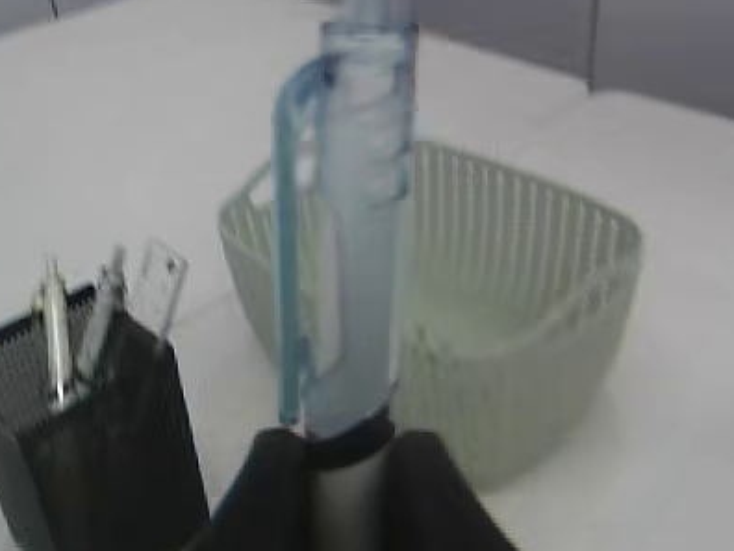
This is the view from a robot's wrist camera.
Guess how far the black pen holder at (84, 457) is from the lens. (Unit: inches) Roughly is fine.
Approx. 14 inches
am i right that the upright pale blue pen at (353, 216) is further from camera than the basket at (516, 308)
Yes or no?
No
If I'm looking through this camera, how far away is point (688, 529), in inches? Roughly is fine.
Approx. 17 inches
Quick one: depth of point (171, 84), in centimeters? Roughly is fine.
Approx. 90 centimeters
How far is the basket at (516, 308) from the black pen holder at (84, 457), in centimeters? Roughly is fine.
Approx. 28 centimeters
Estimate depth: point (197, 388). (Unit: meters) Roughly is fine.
Approx. 0.52 meters
